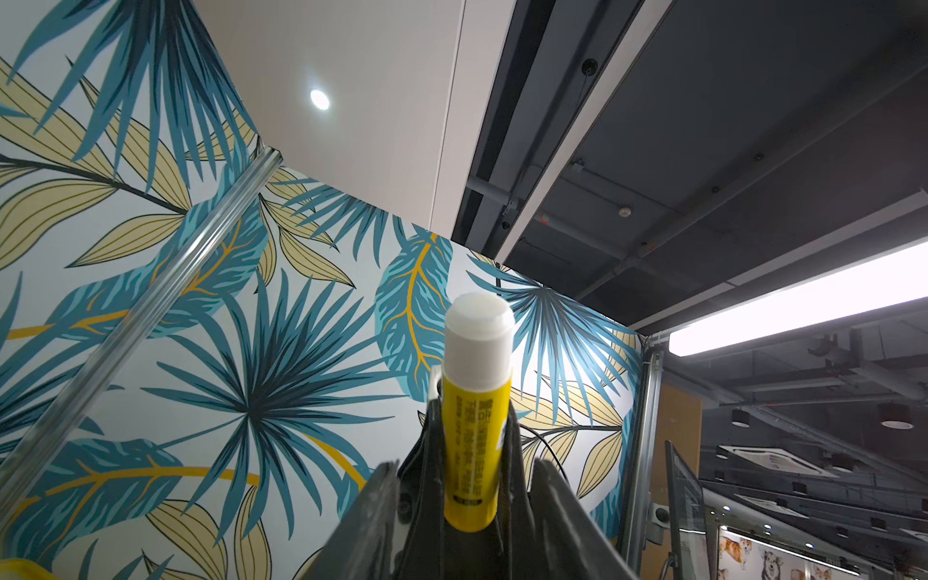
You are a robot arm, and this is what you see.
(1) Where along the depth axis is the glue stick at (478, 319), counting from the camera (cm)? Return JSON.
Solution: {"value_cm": 9.7}
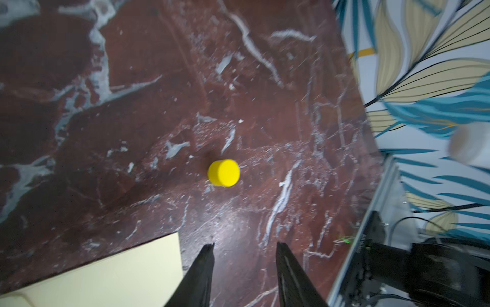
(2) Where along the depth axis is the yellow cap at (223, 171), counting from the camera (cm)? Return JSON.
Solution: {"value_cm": 16.7}
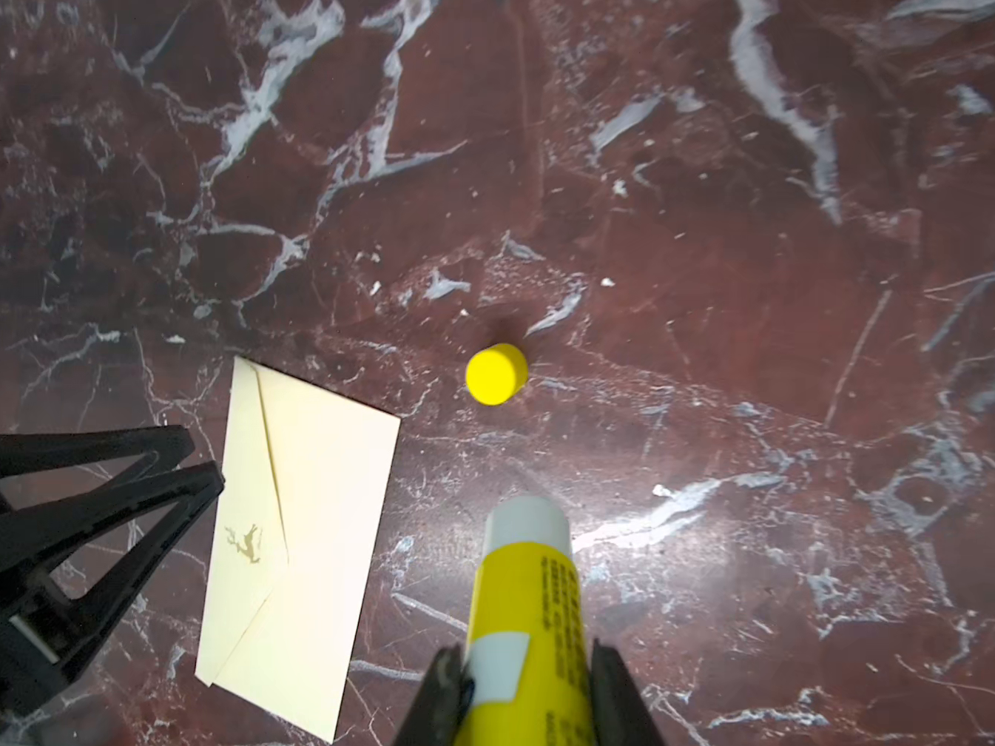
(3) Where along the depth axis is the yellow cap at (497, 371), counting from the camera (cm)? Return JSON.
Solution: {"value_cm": 23.3}
